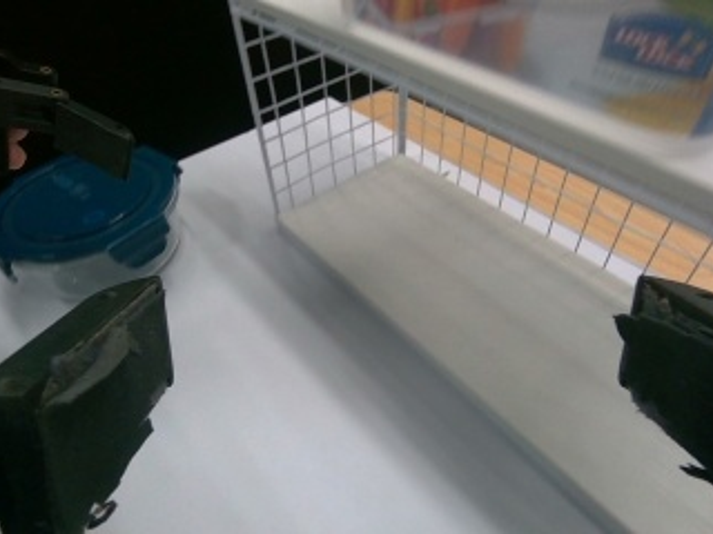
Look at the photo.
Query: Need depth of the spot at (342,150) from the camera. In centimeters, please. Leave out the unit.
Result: 53.5
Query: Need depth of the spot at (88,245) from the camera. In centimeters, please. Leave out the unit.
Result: 35.0
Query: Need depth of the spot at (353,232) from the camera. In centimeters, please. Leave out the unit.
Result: 41.8
